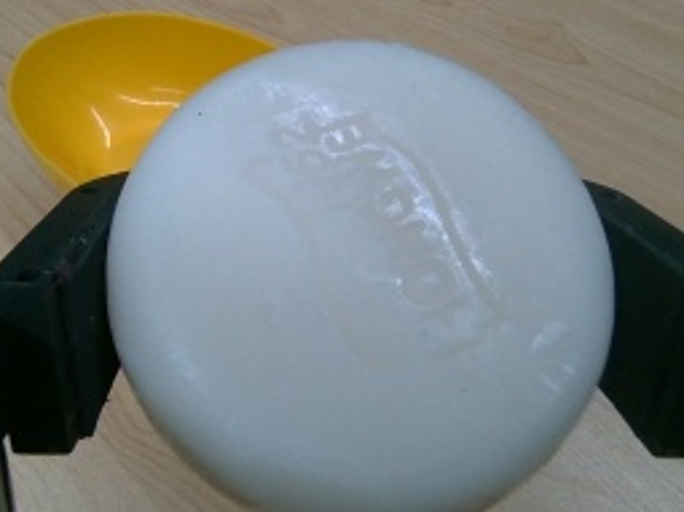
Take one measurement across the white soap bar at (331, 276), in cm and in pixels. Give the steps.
True size ≈ 6.3 cm
Edges: (108, 276), (610, 276)
Size in the image = 610 − 108 = 502 px
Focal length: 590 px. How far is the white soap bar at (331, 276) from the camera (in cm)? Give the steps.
Depth = focal length × true size / size in the image = 590 × 6.3 / 502 = 7.4 cm
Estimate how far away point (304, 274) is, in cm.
6.9
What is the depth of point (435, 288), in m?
0.068
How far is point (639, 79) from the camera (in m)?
0.252
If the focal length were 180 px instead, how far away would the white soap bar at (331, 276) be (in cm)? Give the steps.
Depth = focal length × true size / size in the image = 180 × 6.3 / 502 = 2.3 cm
